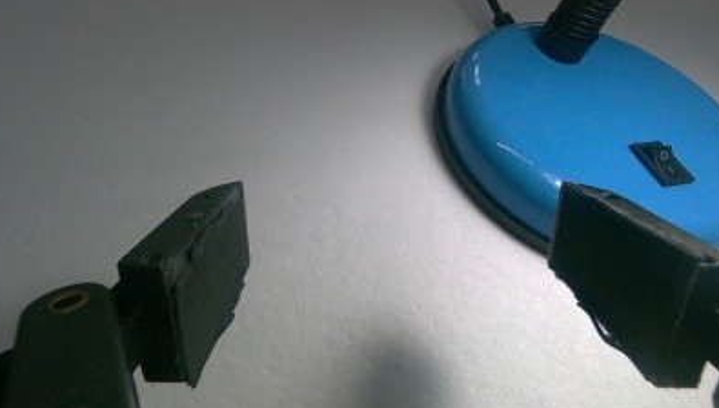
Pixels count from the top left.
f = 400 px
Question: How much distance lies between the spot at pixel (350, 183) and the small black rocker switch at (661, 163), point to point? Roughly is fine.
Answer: The spot at pixel (350, 183) and the small black rocker switch at (661, 163) are 120 mm apart.

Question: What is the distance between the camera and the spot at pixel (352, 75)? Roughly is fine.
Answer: The depth at the spot at pixel (352, 75) is 195 mm.

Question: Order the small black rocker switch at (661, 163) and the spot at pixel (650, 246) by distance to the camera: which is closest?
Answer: Between the small black rocker switch at (661, 163) and the spot at pixel (650, 246), the one more in the foreground is the spot at pixel (650, 246).

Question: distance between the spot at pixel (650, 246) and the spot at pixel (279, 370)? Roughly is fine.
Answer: The distance from the spot at pixel (650, 246) to the spot at pixel (279, 370) is 97 mm.

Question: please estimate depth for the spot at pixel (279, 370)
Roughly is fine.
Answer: The camera sees the spot at pixel (279, 370) at a depth of 116 mm.

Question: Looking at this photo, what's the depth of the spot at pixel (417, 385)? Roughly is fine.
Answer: The spot at pixel (417, 385) has a depth from the camera of 119 mm.

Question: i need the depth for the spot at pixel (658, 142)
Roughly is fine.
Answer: The picture puts the spot at pixel (658, 142) at a depth of 157 mm.

